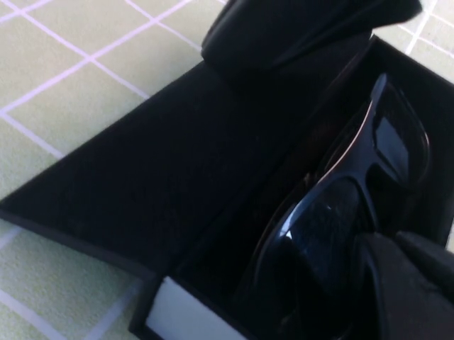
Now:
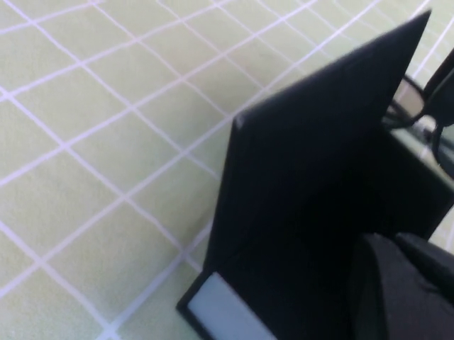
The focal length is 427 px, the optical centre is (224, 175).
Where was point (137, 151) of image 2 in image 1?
[101, 111]
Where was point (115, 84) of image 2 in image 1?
[66, 33]
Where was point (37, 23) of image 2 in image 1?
out of view
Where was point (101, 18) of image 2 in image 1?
out of view
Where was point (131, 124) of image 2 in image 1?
[90, 78]
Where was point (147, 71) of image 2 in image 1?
[107, 14]
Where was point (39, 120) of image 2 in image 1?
out of view
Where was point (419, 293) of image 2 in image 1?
on the gripper
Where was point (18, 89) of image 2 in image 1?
out of view
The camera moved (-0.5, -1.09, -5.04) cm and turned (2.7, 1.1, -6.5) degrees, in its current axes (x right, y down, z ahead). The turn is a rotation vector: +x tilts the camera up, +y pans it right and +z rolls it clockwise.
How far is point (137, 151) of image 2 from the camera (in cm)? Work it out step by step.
Same point in image 1: (101, 111)
Lens distortion: small
With the camera's turn undone = (101, 111) rotated by (-2.7, -1.1, 6.5) degrees = (100, 117)
Disparity in x = 100 - 137 = -37 px
Pixels from centre = 100 - 224 = -124 px
Depth = (focal length * move right - pixels from centre * move ahead) / disparity = (427 * (-0.5) - (-124) * (-5.04)) / (-37) = (-213.5 - 624.96) / (-37) = -838.46 / (-37) = 22.7 cm
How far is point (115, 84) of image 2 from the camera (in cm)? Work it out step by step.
Same point in image 1: (66, 33)
Lens distortion: small
With the camera's turn undone = (66, 33) rotated by (-2.7, -1.1, 6.5) degrees = (75, 37)
Disparity in y = 37 - 84 = -47 px
Pixels from centre = 37 - 175 = -138 px
Depth = (focal length * move down - pixels from centre * move ahead) / disparity = (427 * (-1.09) - (-138) * (-5.04)) / (-47) = (-465.43 - 695.52) / (-47) = -1160.95 / (-47) = 24.7 cm
